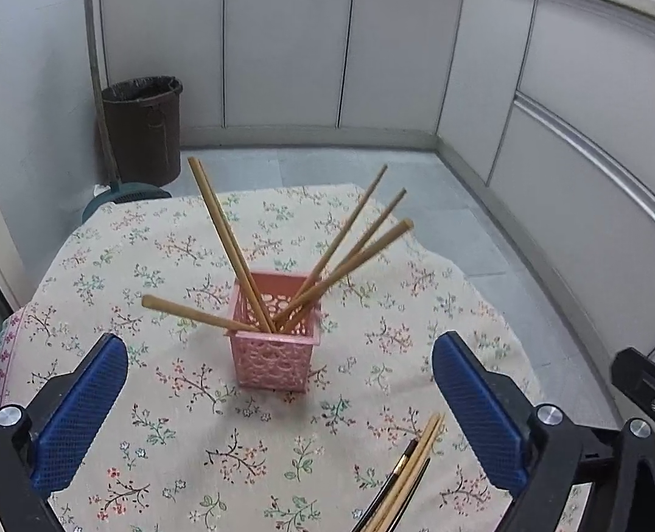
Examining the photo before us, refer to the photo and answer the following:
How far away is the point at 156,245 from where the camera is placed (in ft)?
1.576

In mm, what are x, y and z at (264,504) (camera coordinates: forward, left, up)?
(277, 48, -209)

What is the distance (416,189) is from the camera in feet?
4.033

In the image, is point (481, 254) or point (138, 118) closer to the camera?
point (138, 118)

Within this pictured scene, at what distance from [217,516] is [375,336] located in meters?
0.261

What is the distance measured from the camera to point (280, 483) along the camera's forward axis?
0.294 meters

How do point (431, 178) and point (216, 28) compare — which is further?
point (431, 178)

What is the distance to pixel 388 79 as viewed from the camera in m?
1.206

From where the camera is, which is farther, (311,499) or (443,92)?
(443,92)

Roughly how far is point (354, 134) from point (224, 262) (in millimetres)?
1021

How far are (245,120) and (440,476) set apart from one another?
3.980 feet

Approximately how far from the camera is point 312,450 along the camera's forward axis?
12.72 inches

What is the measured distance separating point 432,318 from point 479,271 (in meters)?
0.569

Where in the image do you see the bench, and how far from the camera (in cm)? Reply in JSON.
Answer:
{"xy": [173, 505], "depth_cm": 25.8}

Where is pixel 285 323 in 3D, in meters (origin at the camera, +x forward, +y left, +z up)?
(0.338, 0.038, -0.052)

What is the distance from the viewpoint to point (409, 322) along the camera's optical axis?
17.90 inches

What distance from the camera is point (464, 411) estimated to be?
0.094 meters

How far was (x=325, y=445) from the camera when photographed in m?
0.327

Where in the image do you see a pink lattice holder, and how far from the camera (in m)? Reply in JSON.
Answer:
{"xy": [276, 359], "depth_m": 0.324}
